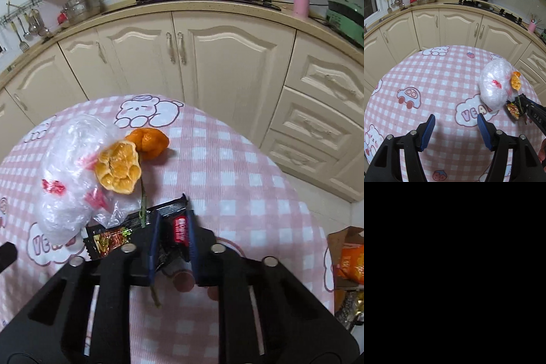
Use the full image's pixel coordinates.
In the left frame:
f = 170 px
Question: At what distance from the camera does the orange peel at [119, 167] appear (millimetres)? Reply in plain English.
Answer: Relative to the camera, the orange peel at [119, 167] sits at a depth of 113 mm.

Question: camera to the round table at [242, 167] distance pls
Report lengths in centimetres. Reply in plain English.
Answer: From the viewpoint of this photo, the round table at [242, 167] is 14.2 cm away.

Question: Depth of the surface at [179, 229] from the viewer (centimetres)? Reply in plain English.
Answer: The distance from the camera to the surface at [179, 229] is 11.1 cm.

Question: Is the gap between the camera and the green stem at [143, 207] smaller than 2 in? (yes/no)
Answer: no

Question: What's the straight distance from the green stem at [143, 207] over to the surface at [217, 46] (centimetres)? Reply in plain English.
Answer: The estimated distance from the surface at [217, 46] to the green stem at [143, 207] is 58.4 cm.

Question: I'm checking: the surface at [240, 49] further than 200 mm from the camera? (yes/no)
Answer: yes

